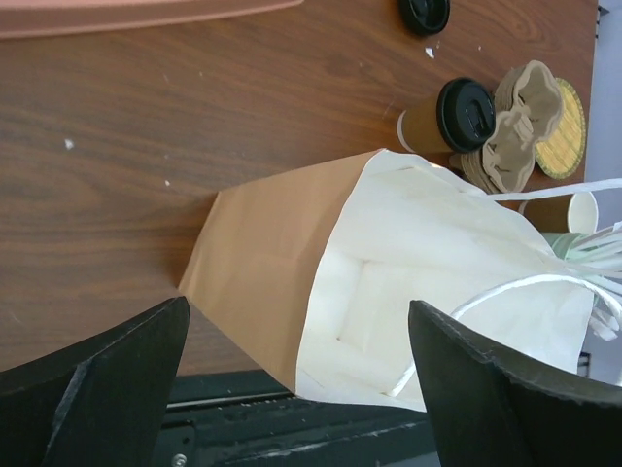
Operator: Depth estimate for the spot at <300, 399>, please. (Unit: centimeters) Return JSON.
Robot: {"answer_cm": 45.8}
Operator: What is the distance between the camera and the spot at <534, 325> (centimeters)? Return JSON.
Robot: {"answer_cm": 27.0}
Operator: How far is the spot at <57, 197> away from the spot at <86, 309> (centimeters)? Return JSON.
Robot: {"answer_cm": 10.4}
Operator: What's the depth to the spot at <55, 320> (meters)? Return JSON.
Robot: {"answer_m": 0.334}
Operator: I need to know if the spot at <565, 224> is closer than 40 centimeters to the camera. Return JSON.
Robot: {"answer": false}
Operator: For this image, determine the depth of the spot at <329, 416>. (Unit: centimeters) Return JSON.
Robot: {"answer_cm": 47.8}
